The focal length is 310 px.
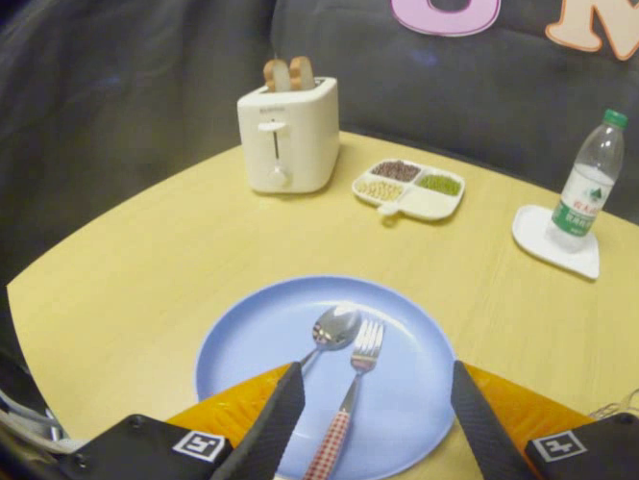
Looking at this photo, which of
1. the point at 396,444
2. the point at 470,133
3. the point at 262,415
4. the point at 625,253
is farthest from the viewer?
the point at 470,133

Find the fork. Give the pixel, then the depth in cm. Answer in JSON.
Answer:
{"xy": [347, 406], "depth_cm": 20.8}

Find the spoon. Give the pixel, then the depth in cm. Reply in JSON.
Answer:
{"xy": [331, 331], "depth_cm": 26.9}

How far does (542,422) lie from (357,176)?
0.49 m

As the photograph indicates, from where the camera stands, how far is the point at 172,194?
514 millimetres

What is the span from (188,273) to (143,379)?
156 millimetres

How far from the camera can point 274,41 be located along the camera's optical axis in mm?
723

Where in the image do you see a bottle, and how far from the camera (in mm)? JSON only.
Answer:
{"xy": [586, 185], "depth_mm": 273}

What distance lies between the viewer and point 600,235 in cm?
35.5

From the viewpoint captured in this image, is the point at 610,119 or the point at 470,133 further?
the point at 470,133

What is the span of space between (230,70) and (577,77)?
0.83m

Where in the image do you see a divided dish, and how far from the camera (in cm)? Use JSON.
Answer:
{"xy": [408, 189], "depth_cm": 45.0}

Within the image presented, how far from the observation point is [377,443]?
0.18m

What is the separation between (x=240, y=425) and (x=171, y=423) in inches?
1.04

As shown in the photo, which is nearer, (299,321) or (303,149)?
(299,321)

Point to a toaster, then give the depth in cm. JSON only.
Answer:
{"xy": [289, 136], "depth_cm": 40.3}

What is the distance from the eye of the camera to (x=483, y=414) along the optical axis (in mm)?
83

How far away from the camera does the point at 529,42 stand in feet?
1.21

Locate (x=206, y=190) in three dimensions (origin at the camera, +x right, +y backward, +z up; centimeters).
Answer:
(-19.9, -51.5, 9.5)

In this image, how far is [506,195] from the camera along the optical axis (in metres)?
0.45

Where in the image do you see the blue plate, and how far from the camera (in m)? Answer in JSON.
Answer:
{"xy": [248, 339], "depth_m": 0.262}

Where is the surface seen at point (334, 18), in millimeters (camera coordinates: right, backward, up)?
(-5, -583, 612)

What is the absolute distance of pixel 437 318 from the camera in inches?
11.18
